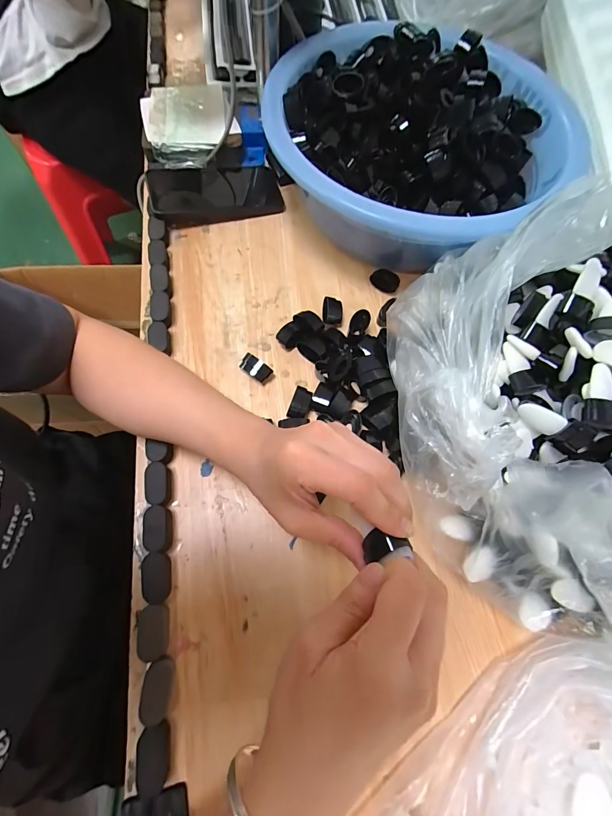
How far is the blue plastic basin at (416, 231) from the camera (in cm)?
42.0
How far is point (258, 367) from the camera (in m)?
0.35
